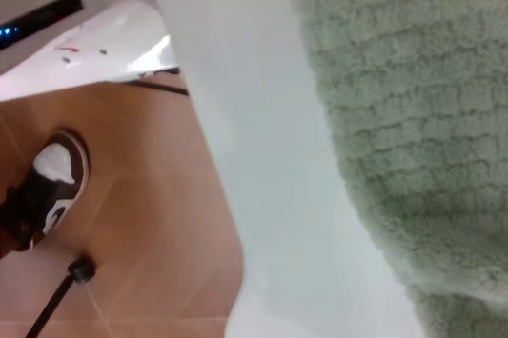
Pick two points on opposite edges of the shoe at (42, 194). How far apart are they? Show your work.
Actual span: about 23.2 cm
Edges: (12, 234), (83, 143)
Span in the image = sqrt((83 - 12)^2 + (234 - 143)^2) = 115 px
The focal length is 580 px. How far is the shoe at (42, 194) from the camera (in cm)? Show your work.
Distance from the camera = focal length * actual span / span in the image = 580 * 23.2 / 115 = 117.0 cm
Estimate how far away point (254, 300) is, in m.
0.219
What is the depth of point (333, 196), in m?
0.187
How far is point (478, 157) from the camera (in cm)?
16.7
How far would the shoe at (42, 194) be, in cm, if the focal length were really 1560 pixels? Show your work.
Distance from the camera = focal length * actual span / span in the image = 1560 * 23.2 / 115 = 314.7 cm
